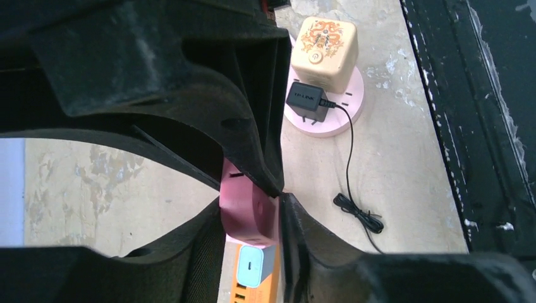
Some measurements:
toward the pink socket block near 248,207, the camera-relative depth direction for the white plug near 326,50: closer
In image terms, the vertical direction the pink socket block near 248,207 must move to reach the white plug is up.
